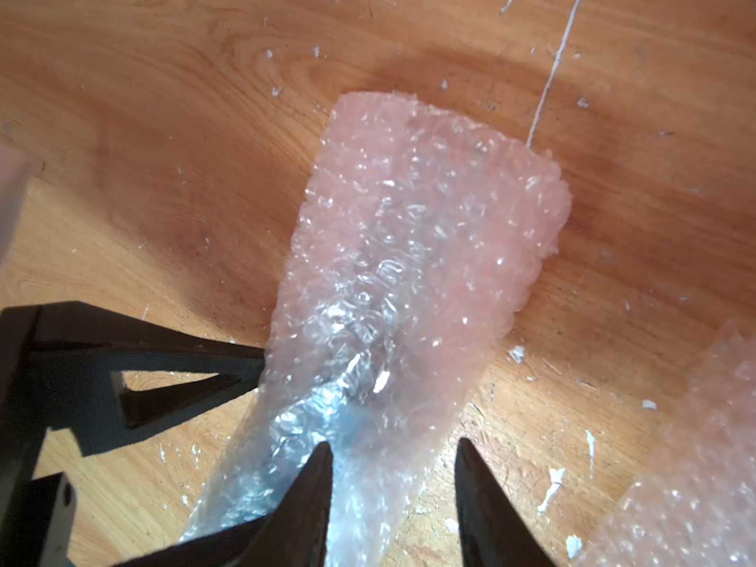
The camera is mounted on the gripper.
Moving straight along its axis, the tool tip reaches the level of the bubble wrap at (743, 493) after 9 mm.
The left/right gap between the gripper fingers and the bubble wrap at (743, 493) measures 126 mm to the right.
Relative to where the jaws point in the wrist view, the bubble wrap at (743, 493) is 29 mm down.
